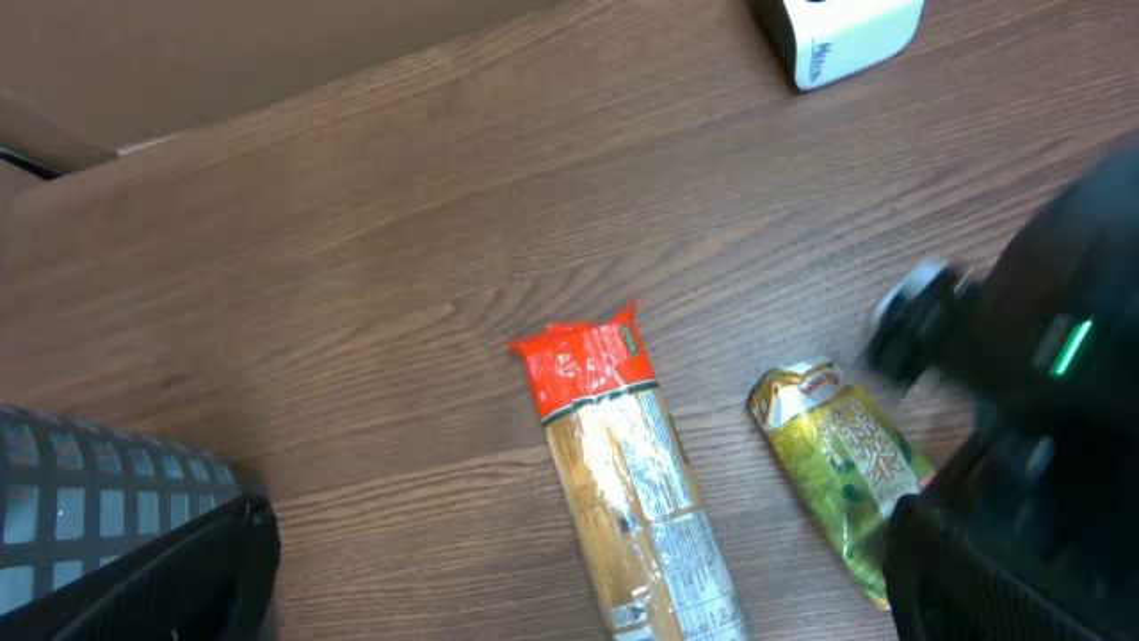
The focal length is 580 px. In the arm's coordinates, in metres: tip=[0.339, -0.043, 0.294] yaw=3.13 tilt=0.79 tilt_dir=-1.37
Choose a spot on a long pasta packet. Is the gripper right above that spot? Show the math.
Long pasta packet: at (654, 559)
Spot straight below the gripper: (664, 513)
Gap right in the picture ~ -0.007 m
Gap up in the picture ~ -0.026 m
Picture right, in the arm's axes = (cos(yaw), sin(yaw)) = (cos(3.13), sin(3.13)) = (-1.000, 0.012)
Picture up, in the arm's axes = (-sin(yaw), cos(yaw)) = (-0.012, -1.000)
Move = gap right * picture right + gap up * picture up = -0.007 * (-1.000, 0.012) + (-0.026) * (-0.012, -1.000) = (0.007, 0.026) m
Target = tip + move = (0.339, -0.043) + (0.007, 0.026) = (0.346, -0.017) m
Distance to move = sqrt(0.007**2 + 0.026**2) = 0.027 m
Lined up (within 0.02 m)? 0.027 >= 0.02, so no
